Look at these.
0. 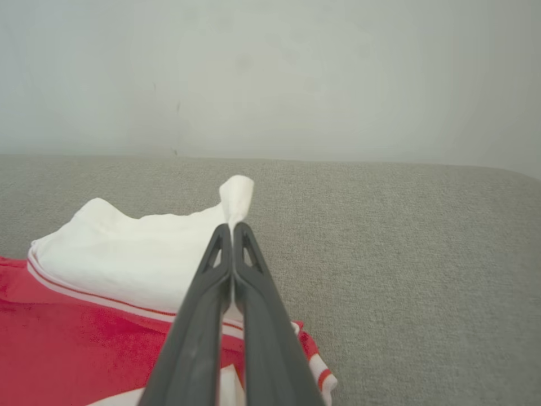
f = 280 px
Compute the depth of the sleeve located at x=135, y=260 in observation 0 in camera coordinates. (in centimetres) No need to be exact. 13 cm
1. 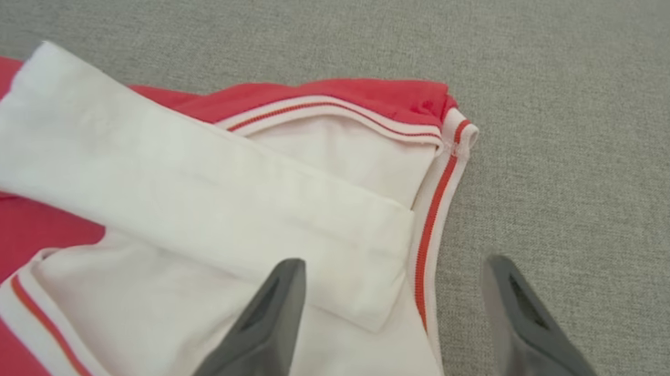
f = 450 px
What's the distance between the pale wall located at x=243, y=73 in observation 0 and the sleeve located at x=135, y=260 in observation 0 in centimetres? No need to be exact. 37 cm
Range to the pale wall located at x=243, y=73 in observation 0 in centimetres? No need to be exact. 43 cm
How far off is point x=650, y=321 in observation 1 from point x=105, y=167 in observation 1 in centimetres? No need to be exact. 20 cm
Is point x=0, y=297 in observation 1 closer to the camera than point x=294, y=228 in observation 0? yes
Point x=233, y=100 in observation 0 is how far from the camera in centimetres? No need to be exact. 46 cm
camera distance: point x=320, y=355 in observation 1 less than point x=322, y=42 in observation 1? yes
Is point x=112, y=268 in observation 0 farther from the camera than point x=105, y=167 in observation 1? no
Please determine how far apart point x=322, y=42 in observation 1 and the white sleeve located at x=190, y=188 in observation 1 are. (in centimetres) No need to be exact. 13 cm
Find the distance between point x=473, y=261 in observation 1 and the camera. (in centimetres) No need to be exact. 17 cm
